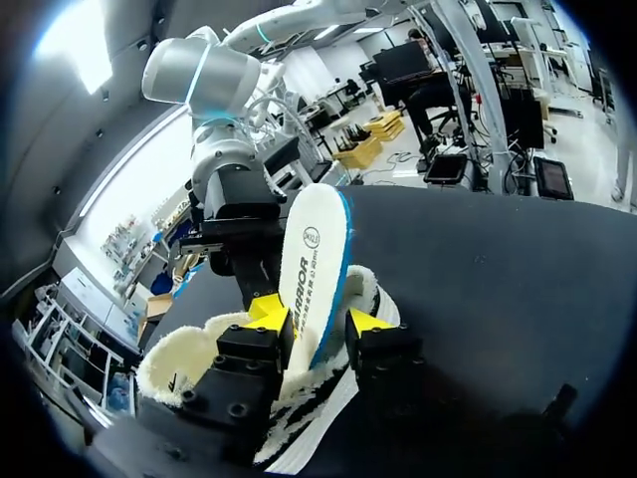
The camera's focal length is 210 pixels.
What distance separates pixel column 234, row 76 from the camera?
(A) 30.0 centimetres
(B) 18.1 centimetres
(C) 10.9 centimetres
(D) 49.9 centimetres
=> (B) 18.1 centimetres
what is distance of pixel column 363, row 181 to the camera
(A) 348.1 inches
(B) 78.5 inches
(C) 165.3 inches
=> (B) 78.5 inches
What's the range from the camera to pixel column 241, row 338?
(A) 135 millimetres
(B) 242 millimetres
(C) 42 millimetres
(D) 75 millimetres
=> (D) 75 millimetres
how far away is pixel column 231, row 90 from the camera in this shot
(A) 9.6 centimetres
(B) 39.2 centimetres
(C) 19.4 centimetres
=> (C) 19.4 centimetres
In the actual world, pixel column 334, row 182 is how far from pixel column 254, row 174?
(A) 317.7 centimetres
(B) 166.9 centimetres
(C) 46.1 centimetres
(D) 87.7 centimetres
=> (B) 166.9 centimetres
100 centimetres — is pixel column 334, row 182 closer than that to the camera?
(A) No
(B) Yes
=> (A) No
